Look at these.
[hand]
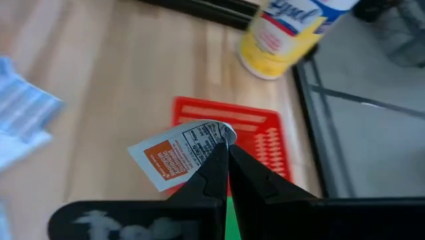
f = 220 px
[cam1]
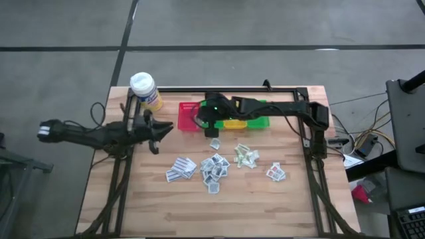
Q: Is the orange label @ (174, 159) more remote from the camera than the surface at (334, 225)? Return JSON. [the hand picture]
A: {"value": true}
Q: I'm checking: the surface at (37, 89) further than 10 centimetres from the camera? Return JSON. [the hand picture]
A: {"value": true}
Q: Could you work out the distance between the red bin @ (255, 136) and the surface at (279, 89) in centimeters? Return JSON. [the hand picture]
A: {"value_cm": 12.8}
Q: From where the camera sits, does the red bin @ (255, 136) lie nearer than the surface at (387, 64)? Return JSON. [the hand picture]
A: {"value": true}
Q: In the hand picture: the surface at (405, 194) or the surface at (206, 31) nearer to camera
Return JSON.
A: {"value": "surface at (206, 31)"}
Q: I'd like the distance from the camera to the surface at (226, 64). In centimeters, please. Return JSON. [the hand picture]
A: {"value_cm": 39.3}
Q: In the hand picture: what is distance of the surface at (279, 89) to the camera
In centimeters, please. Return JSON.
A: {"value_cm": 41.2}
